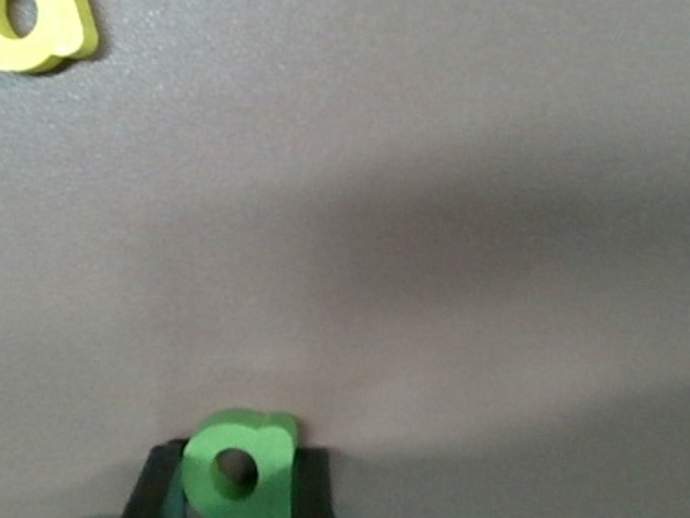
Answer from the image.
Q1. Looking at this photo, what's the depth of point (145,368) in inches? Round it. Format: JSON
A1. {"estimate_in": 6}

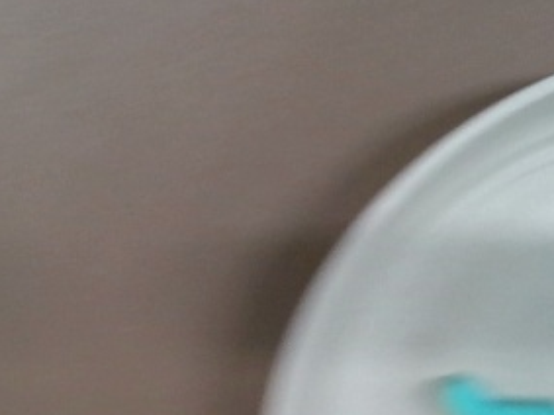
Q2. Looking at this photo, what's the depth of point (382,298) in inches? Round it. Format: JSON
A2. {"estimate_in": 7}

